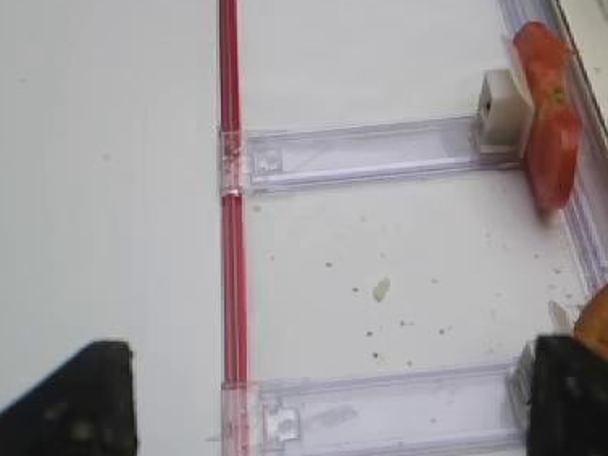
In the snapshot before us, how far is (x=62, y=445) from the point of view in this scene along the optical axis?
0.09 metres

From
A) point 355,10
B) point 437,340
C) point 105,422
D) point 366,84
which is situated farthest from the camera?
point 355,10

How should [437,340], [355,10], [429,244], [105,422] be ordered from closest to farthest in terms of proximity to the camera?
[105,422] → [437,340] → [429,244] → [355,10]

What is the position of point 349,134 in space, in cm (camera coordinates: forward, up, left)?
(41.6, 5.0, -2.4)

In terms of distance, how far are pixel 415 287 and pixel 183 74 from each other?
184mm

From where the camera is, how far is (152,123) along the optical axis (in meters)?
0.43

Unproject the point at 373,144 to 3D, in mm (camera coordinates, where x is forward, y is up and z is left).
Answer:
(411, 44, -36)

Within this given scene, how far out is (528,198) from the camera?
387mm

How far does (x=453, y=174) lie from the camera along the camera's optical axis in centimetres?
39.7

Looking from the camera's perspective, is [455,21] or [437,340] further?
[455,21]

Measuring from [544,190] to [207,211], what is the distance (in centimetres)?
16.3

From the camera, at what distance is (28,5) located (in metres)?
0.49

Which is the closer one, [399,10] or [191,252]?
[191,252]

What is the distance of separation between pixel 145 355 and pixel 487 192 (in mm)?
304

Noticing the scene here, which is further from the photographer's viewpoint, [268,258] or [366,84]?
[366,84]

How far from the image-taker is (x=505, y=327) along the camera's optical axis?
35.1 centimetres

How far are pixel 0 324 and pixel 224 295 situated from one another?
103 mm

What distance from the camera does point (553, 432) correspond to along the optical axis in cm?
9.7

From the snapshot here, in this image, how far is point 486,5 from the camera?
45.9cm

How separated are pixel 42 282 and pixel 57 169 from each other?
0.218 feet

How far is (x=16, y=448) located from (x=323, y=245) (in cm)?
29.8

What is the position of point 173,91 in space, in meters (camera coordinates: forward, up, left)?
(0.441, 0.076, 0.073)

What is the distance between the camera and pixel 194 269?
379mm
